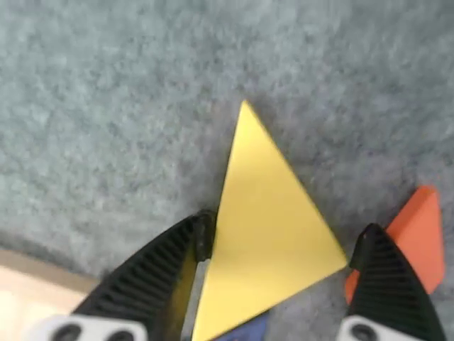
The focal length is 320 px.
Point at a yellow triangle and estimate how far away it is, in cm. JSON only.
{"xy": [277, 246], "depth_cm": 11.3}
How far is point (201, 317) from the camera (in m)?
0.123
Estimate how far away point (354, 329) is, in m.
0.072
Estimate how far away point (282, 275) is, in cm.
11.7
